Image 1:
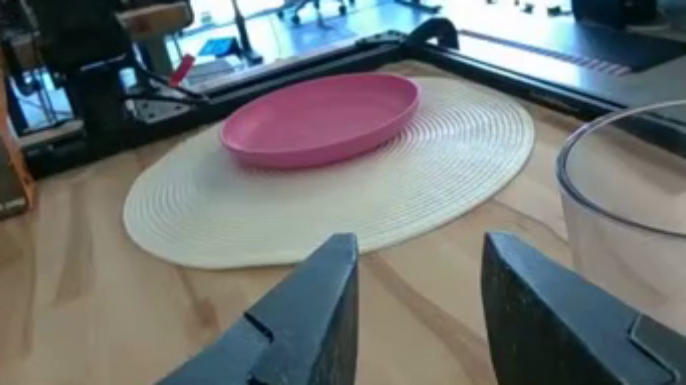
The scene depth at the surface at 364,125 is 59.2 cm.
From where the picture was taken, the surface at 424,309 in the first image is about 35.5 cm away.
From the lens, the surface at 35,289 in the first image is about 44.4 cm away.
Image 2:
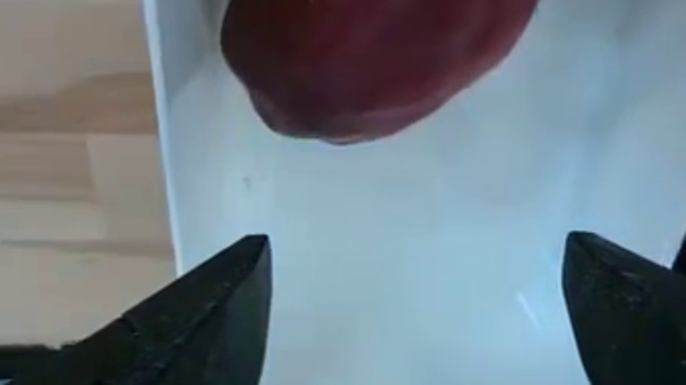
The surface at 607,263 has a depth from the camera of 9.3 cm.
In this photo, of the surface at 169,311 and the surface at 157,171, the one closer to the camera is the surface at 169,311.
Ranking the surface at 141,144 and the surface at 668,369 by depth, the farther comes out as the surface at 141,144.
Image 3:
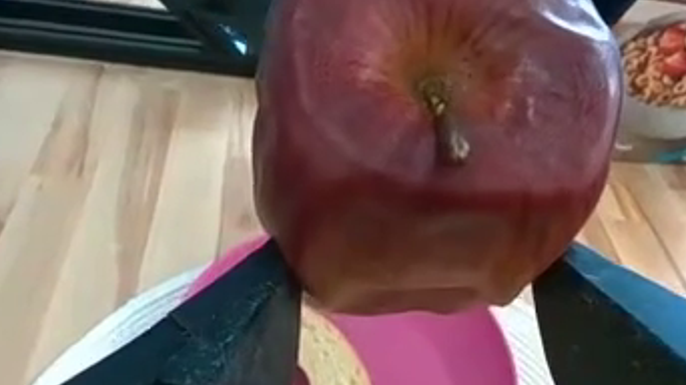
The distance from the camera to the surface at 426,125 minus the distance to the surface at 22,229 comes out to -34.1 cm.
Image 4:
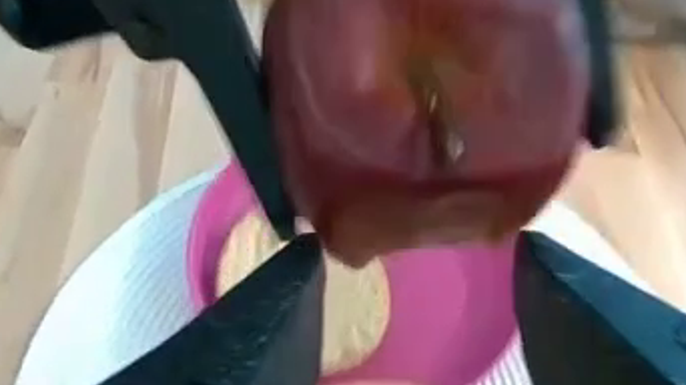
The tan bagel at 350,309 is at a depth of 35.9 cm.
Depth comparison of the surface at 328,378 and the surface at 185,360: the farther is the surface at 328,378.
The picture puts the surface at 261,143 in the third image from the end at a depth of 22.2 cm.
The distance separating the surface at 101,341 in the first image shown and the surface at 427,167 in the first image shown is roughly 25.9 cm.
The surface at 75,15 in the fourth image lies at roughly 17.5 cm from the camera.
